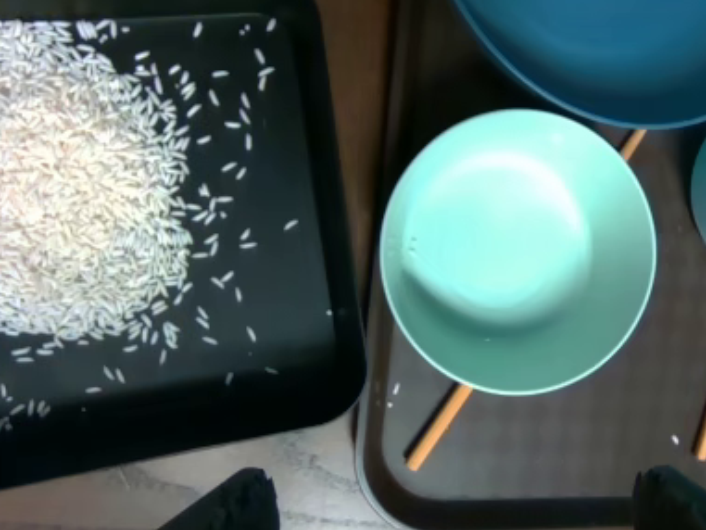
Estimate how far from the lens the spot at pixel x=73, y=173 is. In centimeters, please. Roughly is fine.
roughly 27 cm
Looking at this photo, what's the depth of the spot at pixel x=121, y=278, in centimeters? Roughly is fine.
roughly 28 cm
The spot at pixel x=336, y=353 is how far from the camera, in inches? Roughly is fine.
roughly 11 in
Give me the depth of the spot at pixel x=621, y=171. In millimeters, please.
roughly 247 mm
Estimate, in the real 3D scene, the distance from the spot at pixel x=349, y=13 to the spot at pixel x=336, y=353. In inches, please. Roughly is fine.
roughly 6 in
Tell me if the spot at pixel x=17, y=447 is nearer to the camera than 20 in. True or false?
true
